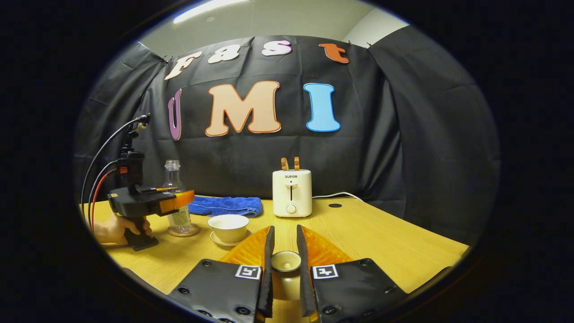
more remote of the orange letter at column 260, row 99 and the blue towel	The orange letter.
